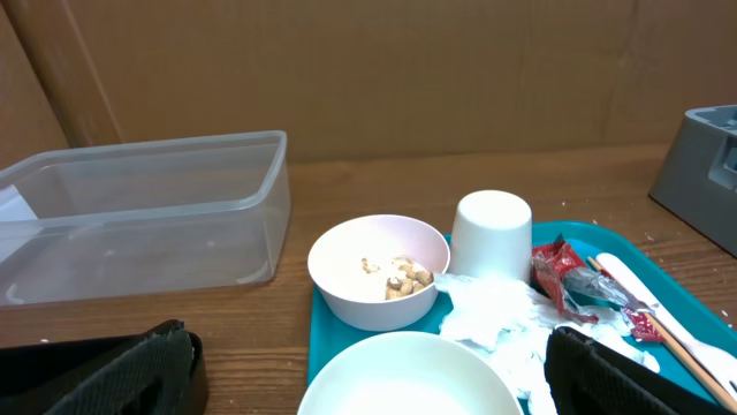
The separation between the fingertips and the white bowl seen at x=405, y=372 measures 16.5 centimetres.
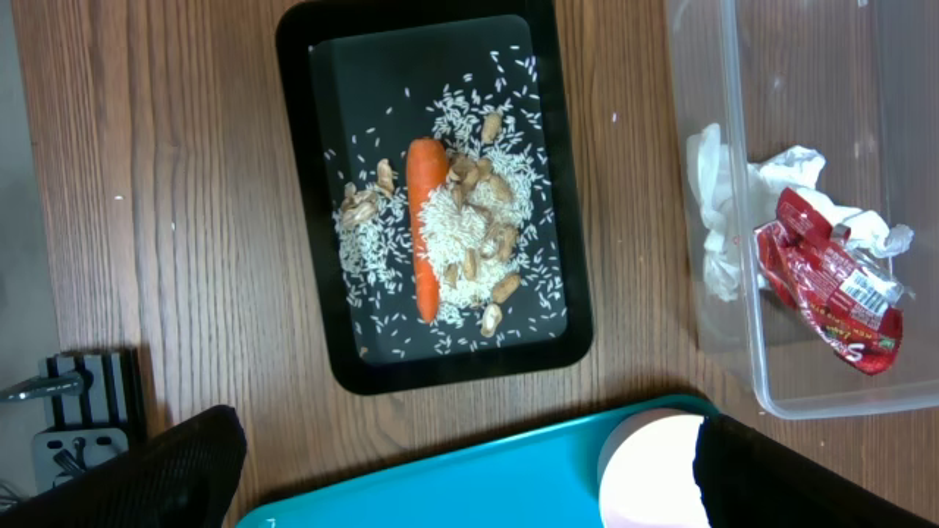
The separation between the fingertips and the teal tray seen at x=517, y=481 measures 32.0 centimetres.
